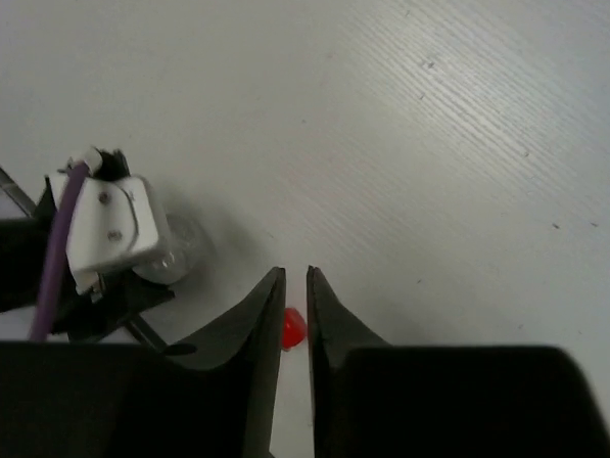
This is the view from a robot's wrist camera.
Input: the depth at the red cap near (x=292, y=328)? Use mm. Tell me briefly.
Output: The red cap near (x=292, y=328) sits about 308 millimetres away.
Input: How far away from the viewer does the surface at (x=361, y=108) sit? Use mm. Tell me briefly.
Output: Maybe 302 millimetres.
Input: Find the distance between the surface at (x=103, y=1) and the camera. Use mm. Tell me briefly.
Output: That's 376 millimetres.
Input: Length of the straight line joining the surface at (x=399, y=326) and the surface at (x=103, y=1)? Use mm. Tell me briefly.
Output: Approximately 395 millimetres.
